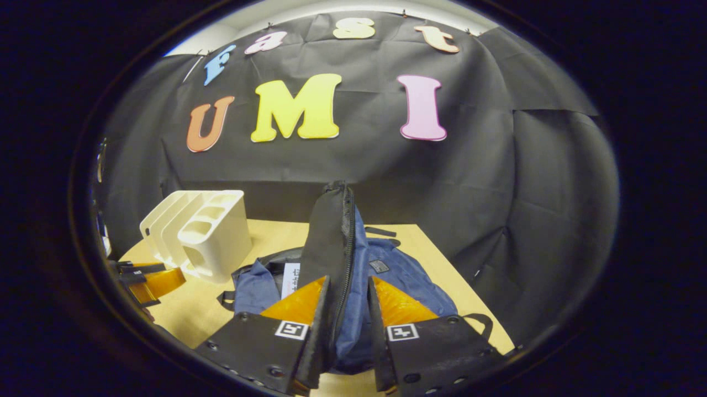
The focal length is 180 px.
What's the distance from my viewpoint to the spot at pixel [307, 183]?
Looks like 0.62m.

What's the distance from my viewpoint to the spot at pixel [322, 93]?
Looks like 0.51m.

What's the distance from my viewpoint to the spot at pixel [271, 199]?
Looks like 0.65m.

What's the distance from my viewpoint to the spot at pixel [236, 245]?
Looks like 0.39m.

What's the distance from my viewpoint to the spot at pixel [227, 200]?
Looks like 0.41m.

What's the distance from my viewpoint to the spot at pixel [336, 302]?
Looks like 0.11m.

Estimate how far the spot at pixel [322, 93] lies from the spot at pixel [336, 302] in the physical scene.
Around 0.70m, point to point.

